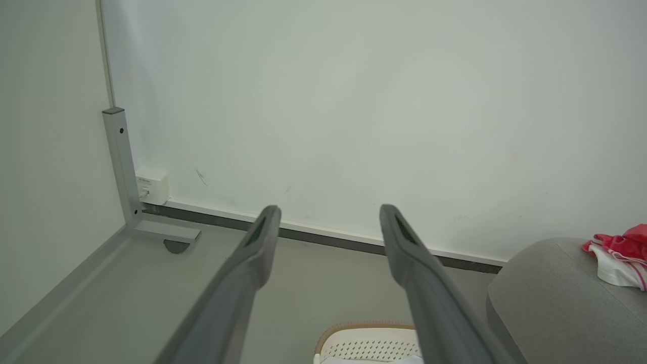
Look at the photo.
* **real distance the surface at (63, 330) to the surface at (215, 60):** 0.682 m.
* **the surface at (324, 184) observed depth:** 0.758 m.
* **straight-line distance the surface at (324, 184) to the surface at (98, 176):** 0.553 m.
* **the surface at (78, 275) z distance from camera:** 0.528 m.
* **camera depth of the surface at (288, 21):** 0.557 m.
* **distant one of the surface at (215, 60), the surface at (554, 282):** The surface at (215, 60).
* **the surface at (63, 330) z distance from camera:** 0.471 m.
